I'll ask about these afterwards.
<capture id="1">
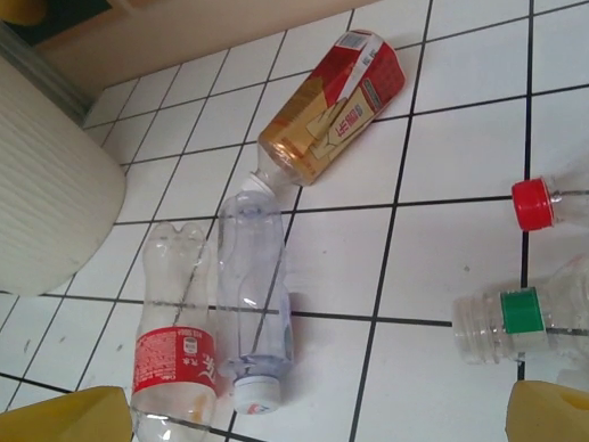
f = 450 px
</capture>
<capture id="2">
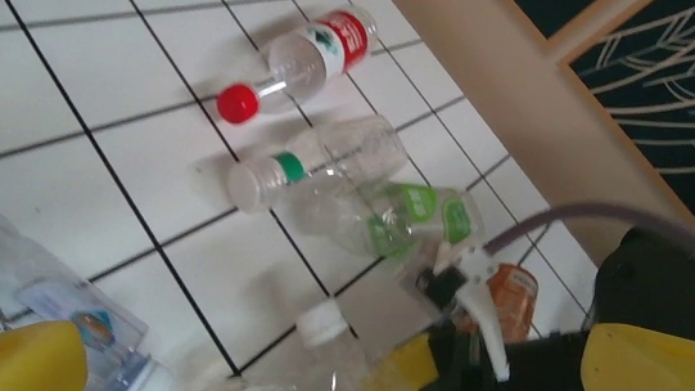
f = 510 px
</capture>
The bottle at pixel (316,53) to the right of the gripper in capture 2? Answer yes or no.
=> No
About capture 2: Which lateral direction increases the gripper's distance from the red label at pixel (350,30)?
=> Left
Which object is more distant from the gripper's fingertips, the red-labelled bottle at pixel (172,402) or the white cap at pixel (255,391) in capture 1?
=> The red-labelled bottle
